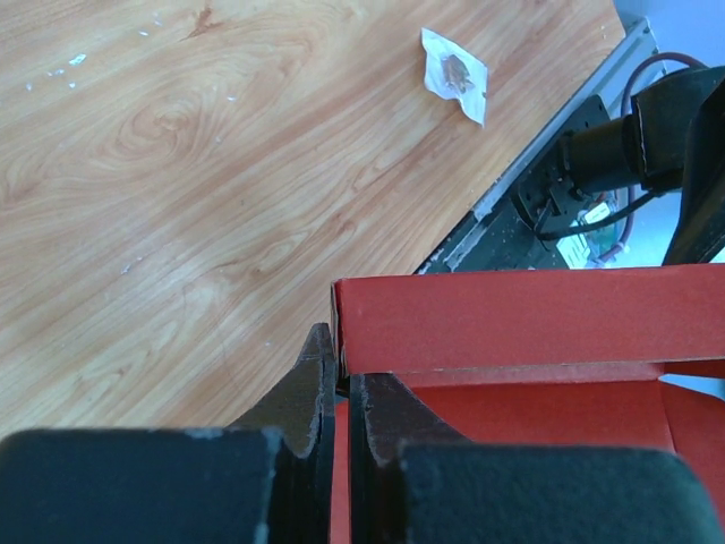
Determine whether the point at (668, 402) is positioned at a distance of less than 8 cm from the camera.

No

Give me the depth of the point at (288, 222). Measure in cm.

29.5

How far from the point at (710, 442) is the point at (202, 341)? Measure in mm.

225

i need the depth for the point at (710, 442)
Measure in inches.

6.9

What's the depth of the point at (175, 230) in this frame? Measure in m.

0.254

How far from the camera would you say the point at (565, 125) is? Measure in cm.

48.6

